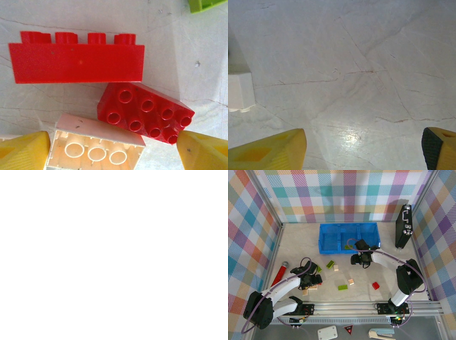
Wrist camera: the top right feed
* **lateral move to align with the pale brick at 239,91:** 12.9cm to the left
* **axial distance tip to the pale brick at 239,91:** 7.9cm
